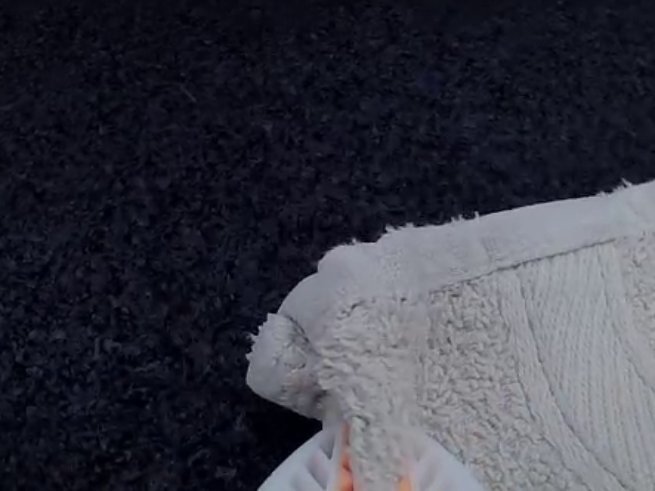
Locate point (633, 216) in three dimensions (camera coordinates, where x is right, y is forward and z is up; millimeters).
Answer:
(51, 128, 5)

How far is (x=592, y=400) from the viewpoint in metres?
0.11

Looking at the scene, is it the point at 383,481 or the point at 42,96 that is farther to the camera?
the point at 42,96

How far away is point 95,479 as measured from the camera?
11.7 cm

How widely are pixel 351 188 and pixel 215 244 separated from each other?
0.03 m

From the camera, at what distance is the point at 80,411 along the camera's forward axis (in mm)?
121

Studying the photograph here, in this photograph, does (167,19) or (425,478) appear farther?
(167,19)

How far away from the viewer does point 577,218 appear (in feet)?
0.42

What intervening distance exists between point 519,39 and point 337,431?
0.327ft

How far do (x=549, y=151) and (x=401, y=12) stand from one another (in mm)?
42

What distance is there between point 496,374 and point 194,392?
0.154 ft

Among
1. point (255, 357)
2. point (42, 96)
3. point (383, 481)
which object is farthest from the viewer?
point (42, 96)

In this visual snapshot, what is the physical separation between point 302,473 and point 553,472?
0.117 ft

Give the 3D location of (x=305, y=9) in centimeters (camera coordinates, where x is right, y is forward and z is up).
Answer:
(-0.5, 15.8, 4.8)

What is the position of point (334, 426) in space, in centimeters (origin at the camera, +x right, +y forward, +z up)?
(0.1, 10.0, -2.3)

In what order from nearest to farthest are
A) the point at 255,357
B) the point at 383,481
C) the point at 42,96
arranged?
the point at 383,481, the point at 255,357, the point at 42,96

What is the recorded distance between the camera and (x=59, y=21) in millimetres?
152

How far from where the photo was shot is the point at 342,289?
0.358ft

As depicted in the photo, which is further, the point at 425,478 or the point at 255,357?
the point at 255,357

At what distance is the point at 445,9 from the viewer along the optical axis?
0.16 metres

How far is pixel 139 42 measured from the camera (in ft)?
0.49

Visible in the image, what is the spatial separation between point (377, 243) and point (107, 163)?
0.165 feet

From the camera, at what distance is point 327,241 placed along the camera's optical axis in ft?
0.45
